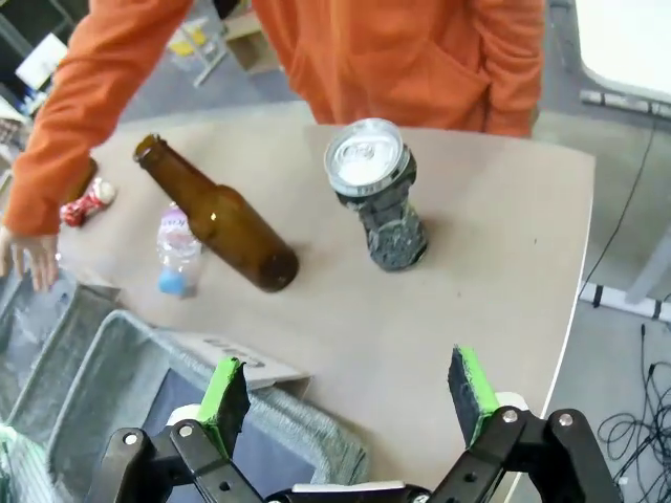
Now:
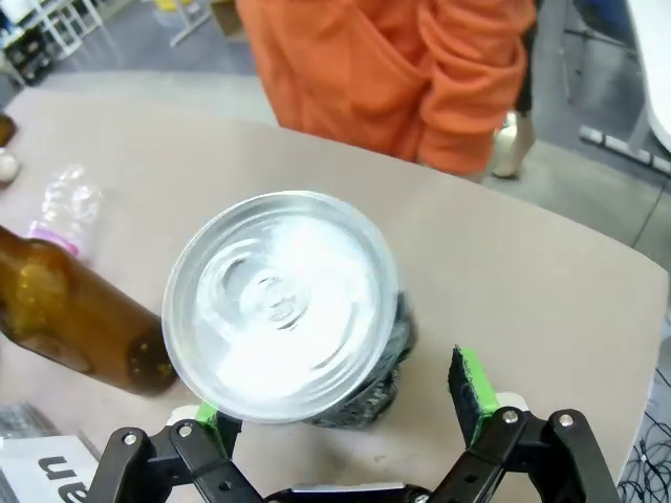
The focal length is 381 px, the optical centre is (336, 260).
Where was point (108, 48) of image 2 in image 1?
[133, 99]
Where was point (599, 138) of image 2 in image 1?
[598, 98]
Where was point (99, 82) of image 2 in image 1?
[132, 130]
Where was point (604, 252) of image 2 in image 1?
[539, 152]
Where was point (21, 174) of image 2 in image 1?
[118, 196]
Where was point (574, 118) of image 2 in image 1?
[573, 85]
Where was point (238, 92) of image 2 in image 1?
[268, 118]
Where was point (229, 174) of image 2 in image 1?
[300, 157]
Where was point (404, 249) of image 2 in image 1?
[416, 174]
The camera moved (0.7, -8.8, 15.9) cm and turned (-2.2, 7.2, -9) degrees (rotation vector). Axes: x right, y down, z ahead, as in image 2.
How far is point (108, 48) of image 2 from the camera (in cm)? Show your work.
Same point in image 1: (133, 99)
Lens distortion: too large to triangulate
Depth ≈ 291.4 cm
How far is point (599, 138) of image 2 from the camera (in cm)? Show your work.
Same point in image 1: (598, 98)
Lens distortion: too large to triangulate
Depth ≈ 129.9 cm
